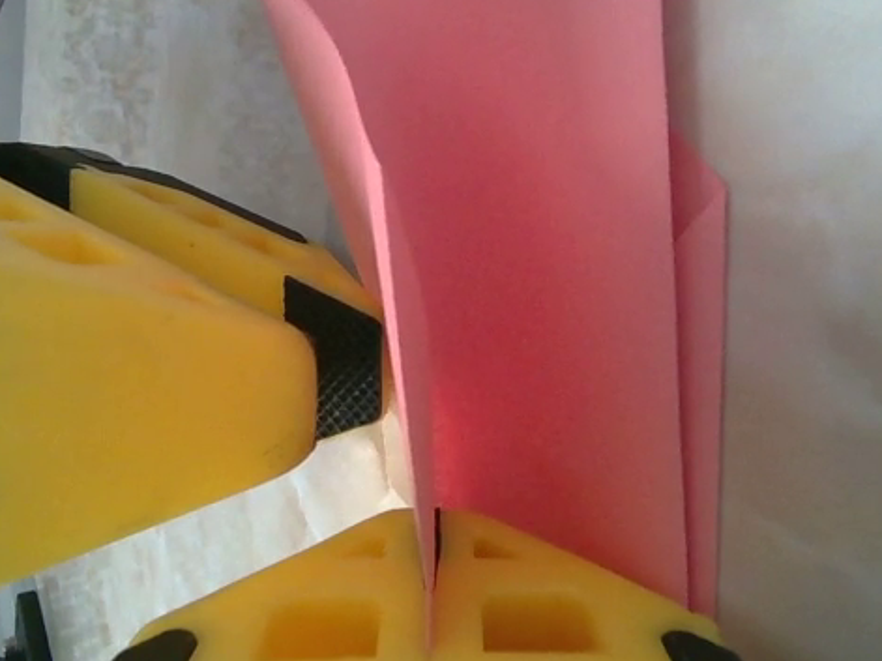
How far forward must the end effector still travel before its fingertips draw even with the paper at (463, 2)? Tell me briefly.
Answer:
4.1 centimetres or so.
Is the gripper lined up with the paper at (463, 2) to within 3 centimetres? True or false?
Answer:
False
